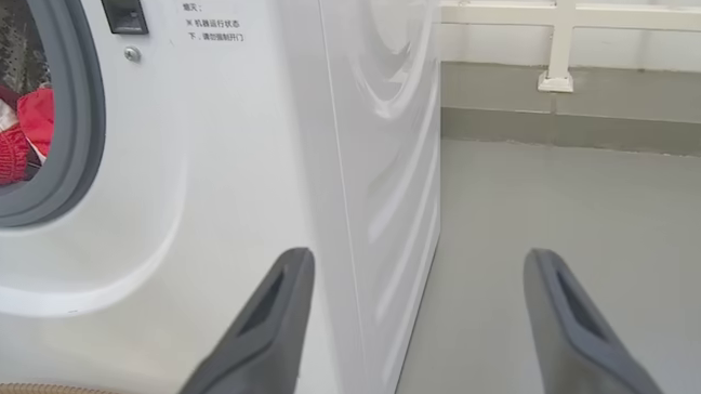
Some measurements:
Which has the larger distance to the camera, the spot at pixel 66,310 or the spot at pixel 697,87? spot at pixel 697,87
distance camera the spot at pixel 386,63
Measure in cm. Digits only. 41.1
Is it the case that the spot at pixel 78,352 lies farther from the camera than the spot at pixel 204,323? yes
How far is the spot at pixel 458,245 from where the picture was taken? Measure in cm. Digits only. 78.9
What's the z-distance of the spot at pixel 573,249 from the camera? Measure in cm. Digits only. 75.1
